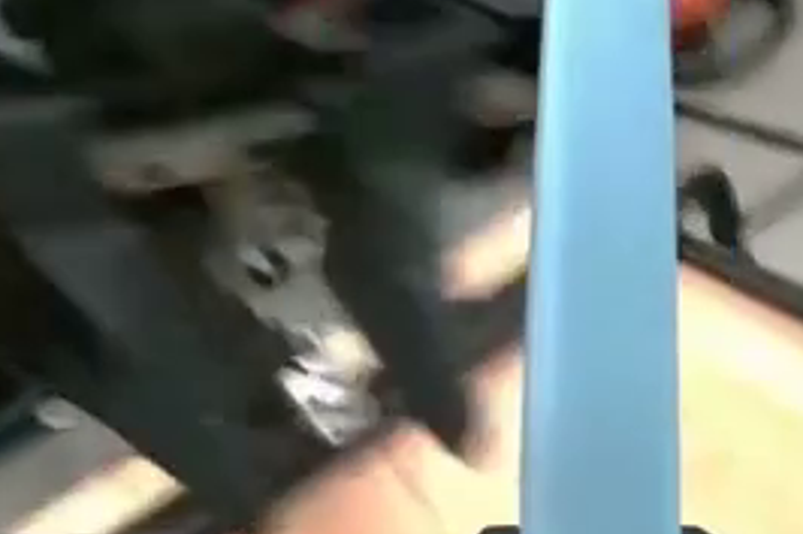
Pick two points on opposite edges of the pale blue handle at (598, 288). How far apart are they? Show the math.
True size ≈ 1.4 cm
Opposite edges: (529, 288), (674, 288)
Apparent size = 674 − 529 = 145 px
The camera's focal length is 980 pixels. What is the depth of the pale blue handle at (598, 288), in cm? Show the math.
Depth = focal length × true size / apparent size = 980 × 1.4 / 145 = 9.5 cm
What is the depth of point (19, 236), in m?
0.153
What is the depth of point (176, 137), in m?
0.185
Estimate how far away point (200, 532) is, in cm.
75.3
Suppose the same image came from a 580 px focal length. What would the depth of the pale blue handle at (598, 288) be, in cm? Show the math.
Depth = focal length × true size / apparent size = 580 × 1.4 / 145 = 5.6 cm
